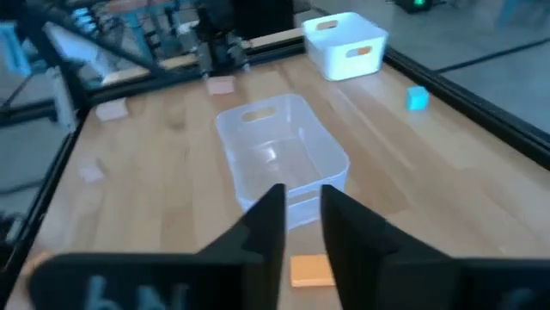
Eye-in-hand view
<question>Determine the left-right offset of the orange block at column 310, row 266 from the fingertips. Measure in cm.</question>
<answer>2.9 right</answer>
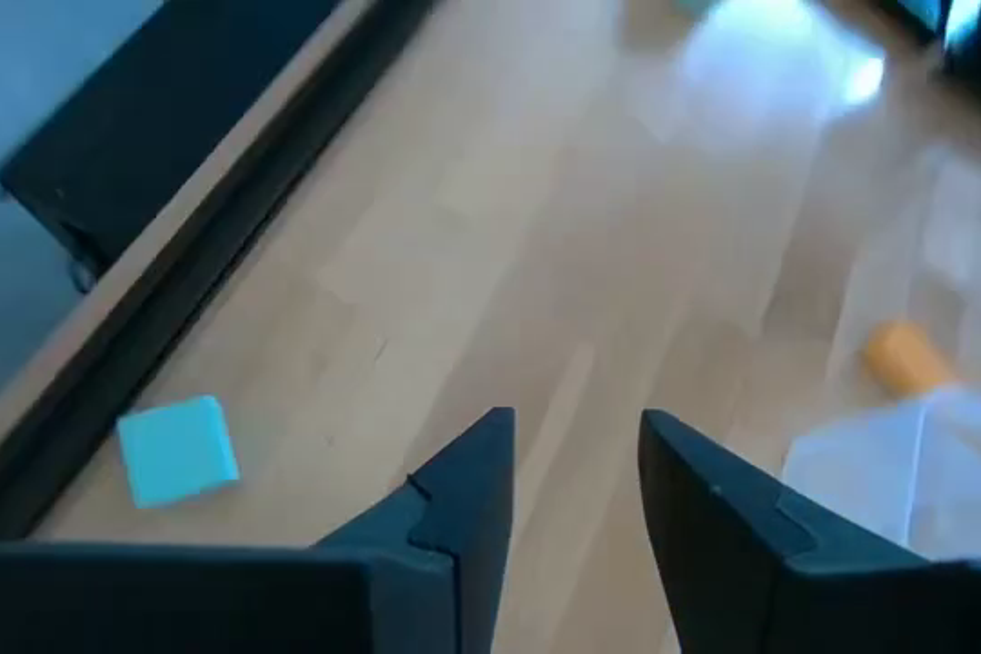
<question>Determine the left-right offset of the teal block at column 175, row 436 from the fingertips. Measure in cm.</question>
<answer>13.2 left</answer>
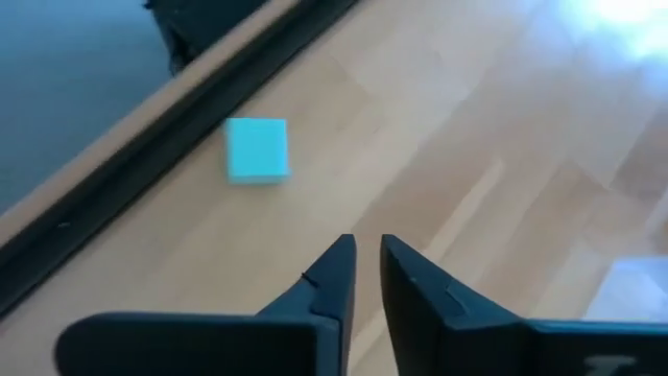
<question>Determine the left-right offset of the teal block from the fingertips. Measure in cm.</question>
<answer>5.3 left</answer>
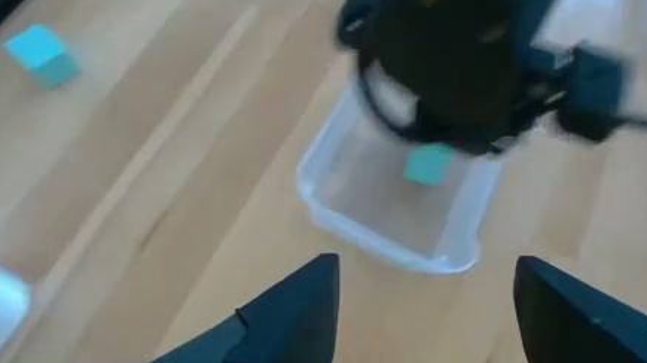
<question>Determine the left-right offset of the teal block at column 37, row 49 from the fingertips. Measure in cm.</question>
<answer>27.1 left</answer>
